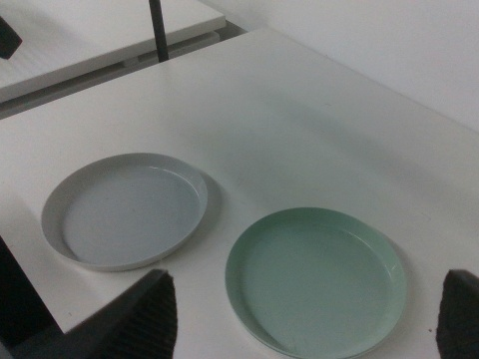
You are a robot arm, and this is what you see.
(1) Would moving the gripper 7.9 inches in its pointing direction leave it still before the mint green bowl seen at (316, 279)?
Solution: Yes
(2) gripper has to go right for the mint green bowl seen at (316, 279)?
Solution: Yes
